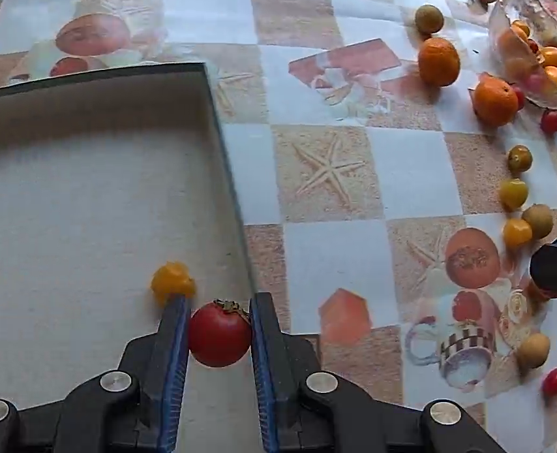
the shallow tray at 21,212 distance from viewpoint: 187 mm
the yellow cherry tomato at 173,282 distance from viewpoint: 182 mm
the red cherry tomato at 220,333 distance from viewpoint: 118 mm
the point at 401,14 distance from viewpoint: 304 mm
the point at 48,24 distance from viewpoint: 225 mm
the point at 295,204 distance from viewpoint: 231 mm
